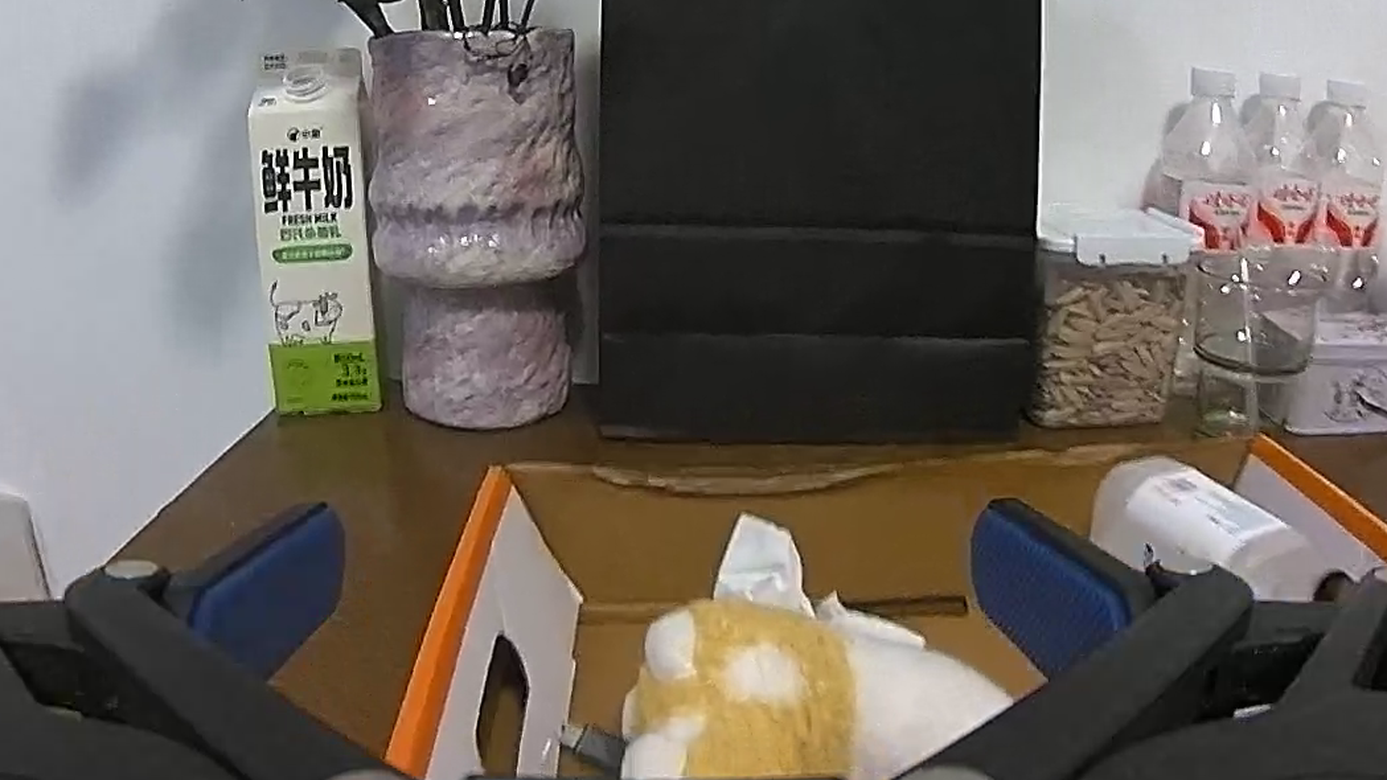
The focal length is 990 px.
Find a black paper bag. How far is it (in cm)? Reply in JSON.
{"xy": [820, 160], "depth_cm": 55.2}
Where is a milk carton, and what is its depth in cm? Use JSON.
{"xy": [311, 253], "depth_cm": 59.8}
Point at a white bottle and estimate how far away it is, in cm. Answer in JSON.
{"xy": [1197, 524], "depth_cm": 29.2}
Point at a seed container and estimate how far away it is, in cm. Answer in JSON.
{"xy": [1111, 325], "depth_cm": 55.9}
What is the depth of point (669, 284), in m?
0.571
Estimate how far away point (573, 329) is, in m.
0.642
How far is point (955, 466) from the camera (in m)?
0.380
